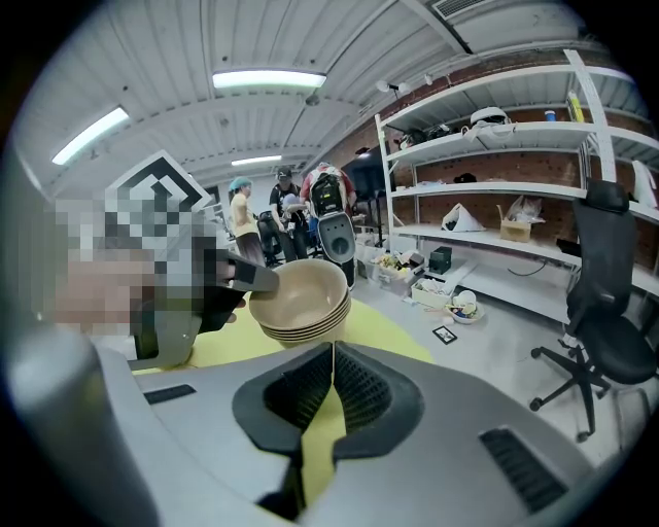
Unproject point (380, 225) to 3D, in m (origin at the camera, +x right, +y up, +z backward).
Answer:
(0.770, 0.644, -2.509)

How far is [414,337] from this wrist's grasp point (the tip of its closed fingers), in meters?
1.233

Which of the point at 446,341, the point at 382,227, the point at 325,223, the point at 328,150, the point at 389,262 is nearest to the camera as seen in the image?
the point at 446,341

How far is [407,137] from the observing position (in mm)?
1357

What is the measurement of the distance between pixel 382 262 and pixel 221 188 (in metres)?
5.617

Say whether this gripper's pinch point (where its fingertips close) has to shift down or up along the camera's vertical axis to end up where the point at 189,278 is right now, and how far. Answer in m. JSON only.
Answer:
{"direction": "up", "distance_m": 0.042}

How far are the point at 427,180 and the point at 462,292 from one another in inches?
62.68

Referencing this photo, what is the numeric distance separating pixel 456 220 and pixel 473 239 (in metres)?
0.300

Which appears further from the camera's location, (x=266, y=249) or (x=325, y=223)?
(x=266, y=249)

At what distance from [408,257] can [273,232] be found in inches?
95.50

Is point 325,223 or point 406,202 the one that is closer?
point 325,223

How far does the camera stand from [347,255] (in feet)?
4.713

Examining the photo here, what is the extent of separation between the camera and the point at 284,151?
3782mm

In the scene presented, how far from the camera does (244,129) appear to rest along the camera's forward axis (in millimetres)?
2356

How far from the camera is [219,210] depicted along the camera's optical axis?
423.3cm

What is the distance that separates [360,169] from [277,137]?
2.535m

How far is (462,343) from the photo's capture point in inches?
34.14

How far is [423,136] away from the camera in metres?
1.313

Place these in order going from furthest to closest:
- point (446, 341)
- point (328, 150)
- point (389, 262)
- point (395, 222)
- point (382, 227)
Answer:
point (328, 150)
point (382, 227)
point (395, 222)
point (389, 262)
point (446, 341)

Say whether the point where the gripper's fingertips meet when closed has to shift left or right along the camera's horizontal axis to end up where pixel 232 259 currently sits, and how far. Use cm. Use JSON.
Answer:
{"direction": "left", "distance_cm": 9.5}

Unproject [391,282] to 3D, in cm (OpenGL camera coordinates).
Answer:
(61.0, -19.1, -159.8)

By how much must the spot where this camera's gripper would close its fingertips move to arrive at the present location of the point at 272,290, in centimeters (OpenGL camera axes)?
(-7.3, 1.9, -8.6)

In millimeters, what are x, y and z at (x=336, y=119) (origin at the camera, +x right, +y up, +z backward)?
(44, 3311, -2821)

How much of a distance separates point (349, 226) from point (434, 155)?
141.1cm

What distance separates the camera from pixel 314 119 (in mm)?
2683

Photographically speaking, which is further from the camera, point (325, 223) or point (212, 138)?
point (212, 138)

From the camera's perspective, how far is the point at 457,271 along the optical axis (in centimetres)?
139.3
